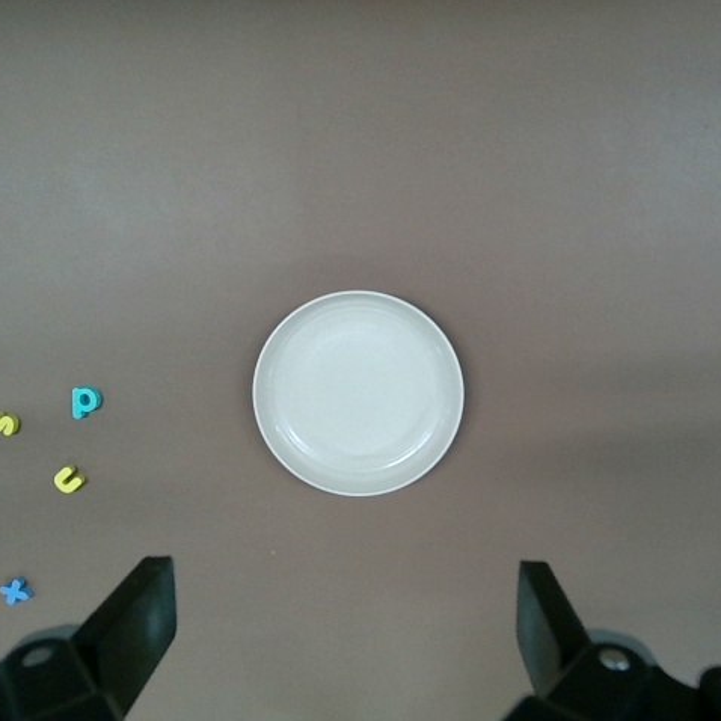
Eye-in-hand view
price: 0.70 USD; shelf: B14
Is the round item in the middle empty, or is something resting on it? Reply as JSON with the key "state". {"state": "empty"}
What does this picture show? A round white plate sits on a plain brownish-grey surface, with a few small colourful letter shapes off to the left and dark gripper fingers at the bottom.
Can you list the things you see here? There is a white plate, two yellow letter-like pieces, a light blue letter p, a blue x-shaped piece and two black gripper fingers.
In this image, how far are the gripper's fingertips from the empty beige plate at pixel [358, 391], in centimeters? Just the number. 40.7
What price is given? 0.70 USD
